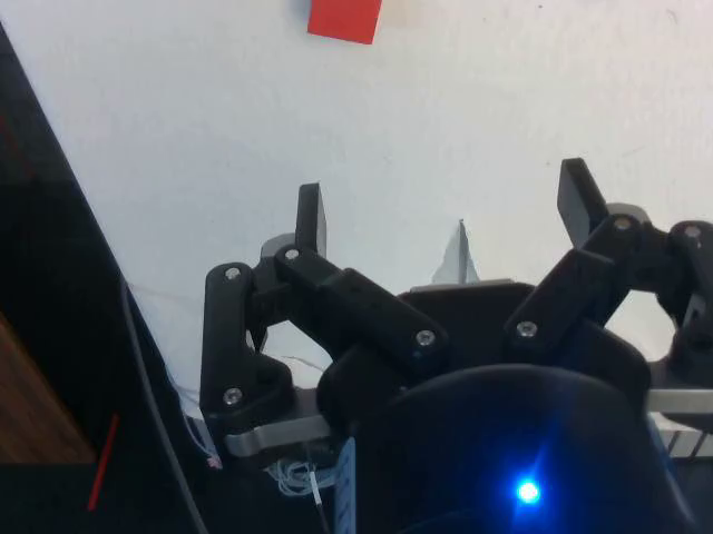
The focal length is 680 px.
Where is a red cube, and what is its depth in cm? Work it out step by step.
Location: (347, 18)
Opposite edges: (308, 22), (377, 22)
Apparent size = 377 - 308 = 69 px
True size ~ 5.0 cm
Depth = focal length * true size / apparent size = 680 * 5.0 / 69 = 49.3 cm
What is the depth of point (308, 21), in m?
0.496
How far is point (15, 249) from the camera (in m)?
1.514
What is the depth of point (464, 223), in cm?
70.1
